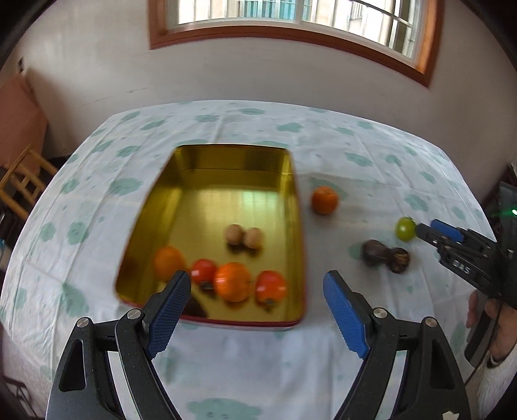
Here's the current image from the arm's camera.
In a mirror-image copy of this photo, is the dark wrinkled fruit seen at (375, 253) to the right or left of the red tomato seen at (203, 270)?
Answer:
left
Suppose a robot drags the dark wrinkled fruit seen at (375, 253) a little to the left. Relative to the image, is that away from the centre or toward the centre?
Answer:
toward the centre
